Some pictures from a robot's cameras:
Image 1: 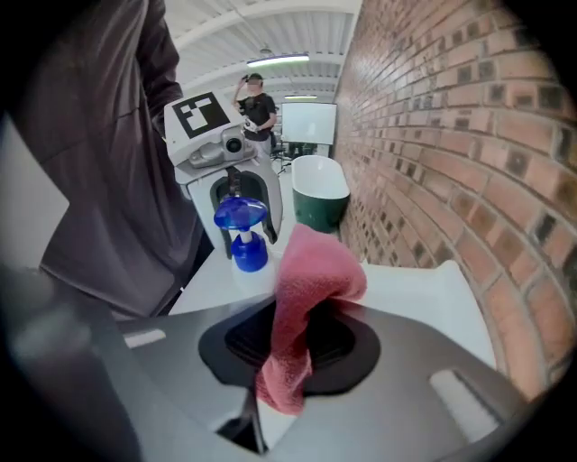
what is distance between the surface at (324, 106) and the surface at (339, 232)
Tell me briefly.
roughly 2786 mm
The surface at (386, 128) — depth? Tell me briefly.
I'd say 513 mm.
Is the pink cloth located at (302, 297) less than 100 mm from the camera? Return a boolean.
true
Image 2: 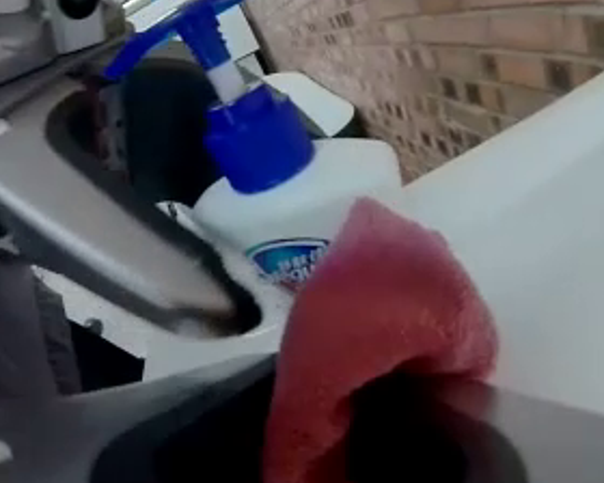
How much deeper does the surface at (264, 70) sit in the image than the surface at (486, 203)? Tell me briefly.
The surface at (264, 70) sits 2958 mm further back.
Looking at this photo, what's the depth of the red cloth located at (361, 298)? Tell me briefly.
I'd say 83 mm.
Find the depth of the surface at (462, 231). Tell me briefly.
It's roughly 194 mm from the lens.
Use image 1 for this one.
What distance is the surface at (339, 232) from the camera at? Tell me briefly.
I'd estimate 1505 mm.
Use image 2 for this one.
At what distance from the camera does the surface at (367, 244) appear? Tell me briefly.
The surface at (367, 244) sits about 91 mm away.
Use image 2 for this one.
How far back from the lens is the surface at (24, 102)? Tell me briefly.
Roughly 73 mm from the viewpoint.
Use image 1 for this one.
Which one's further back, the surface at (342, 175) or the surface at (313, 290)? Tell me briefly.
I think the surface at (342, 175).
